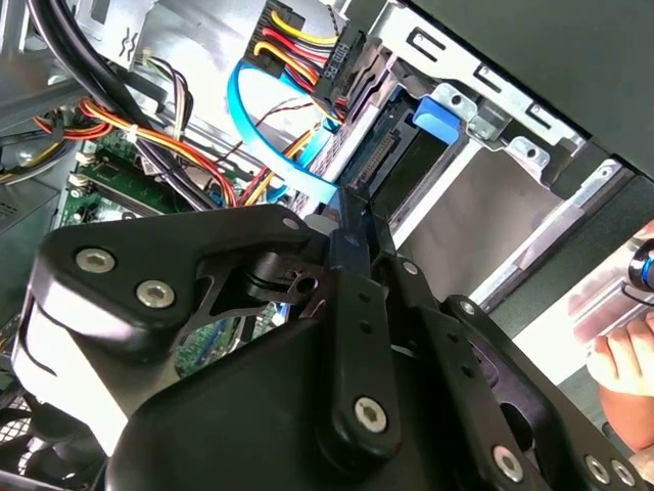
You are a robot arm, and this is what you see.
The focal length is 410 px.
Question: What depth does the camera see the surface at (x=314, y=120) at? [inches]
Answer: 11.9 inches

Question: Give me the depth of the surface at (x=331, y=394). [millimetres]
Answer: 66 millimetres

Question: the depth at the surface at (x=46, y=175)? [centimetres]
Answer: 32.7 centimetres

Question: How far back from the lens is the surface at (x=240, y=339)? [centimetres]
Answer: 30.8 centimetres

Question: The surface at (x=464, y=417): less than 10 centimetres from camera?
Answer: Yes

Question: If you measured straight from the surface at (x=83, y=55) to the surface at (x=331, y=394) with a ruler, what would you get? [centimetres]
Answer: 19.0 centimetres

